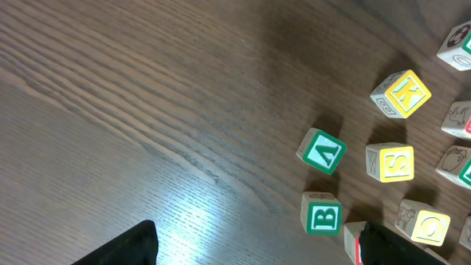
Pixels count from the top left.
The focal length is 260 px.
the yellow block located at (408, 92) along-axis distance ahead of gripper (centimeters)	14
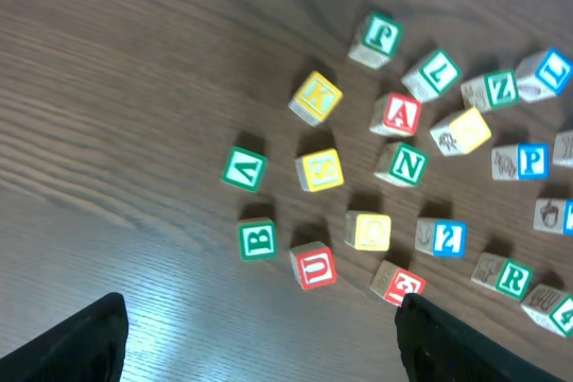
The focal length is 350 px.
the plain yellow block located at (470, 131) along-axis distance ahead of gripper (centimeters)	22
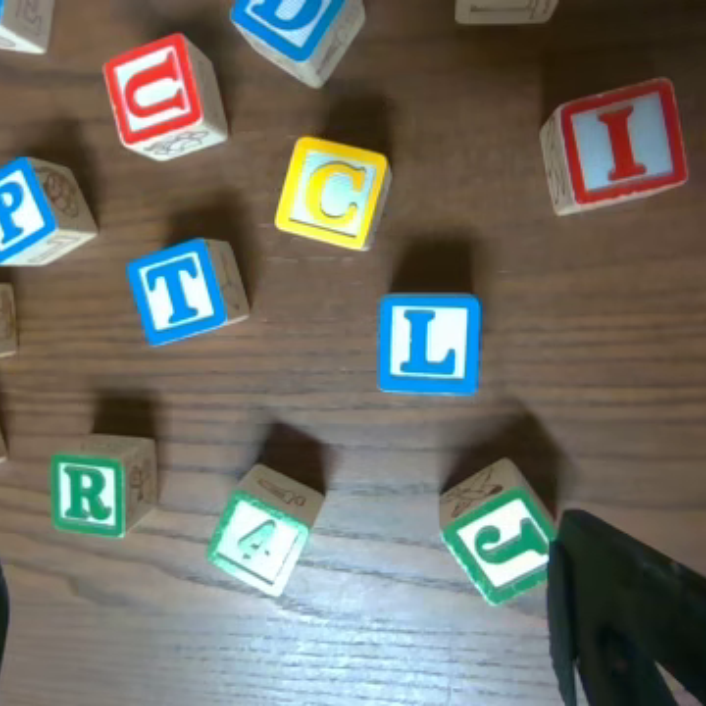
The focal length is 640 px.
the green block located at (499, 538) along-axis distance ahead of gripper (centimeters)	8
